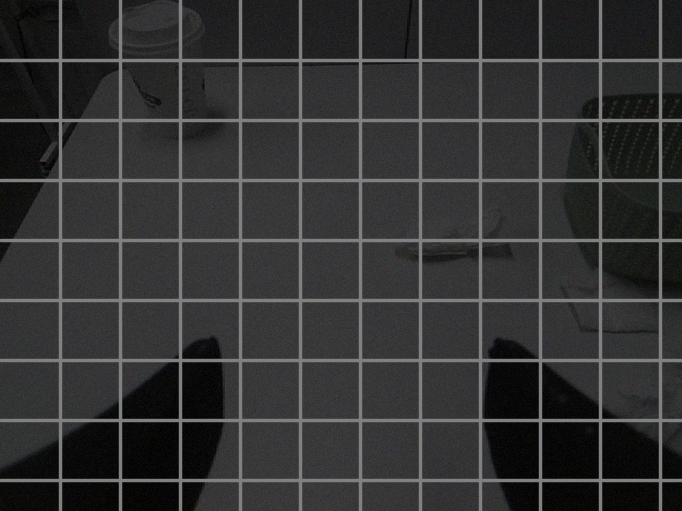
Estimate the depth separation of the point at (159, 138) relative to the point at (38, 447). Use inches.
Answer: 9.0 inches
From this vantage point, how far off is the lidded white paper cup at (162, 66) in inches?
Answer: 19.8 inches
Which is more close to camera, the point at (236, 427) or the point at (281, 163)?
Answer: the point at (236, 427)
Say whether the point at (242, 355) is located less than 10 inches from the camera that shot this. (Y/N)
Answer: N
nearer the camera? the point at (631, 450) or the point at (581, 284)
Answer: the point at (631, 450)
